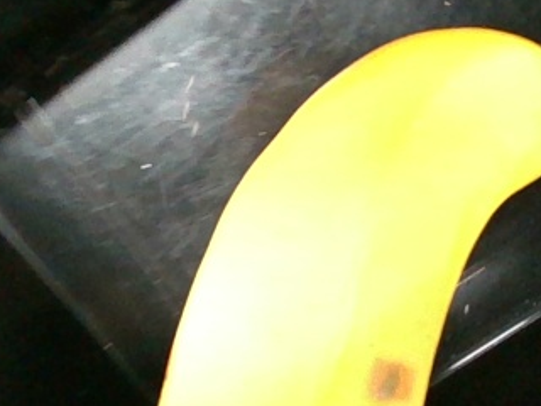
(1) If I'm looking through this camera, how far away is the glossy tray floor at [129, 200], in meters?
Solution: 0.283 meters
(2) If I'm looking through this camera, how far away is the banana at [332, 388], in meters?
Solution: 0.087 meters
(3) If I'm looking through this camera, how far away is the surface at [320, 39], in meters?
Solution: 0.273 meters
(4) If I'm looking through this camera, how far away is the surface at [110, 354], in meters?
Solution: 0.296 meters
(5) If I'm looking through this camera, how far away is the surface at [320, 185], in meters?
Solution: 0.097 meters
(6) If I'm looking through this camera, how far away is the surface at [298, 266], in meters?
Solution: 0.092 meters
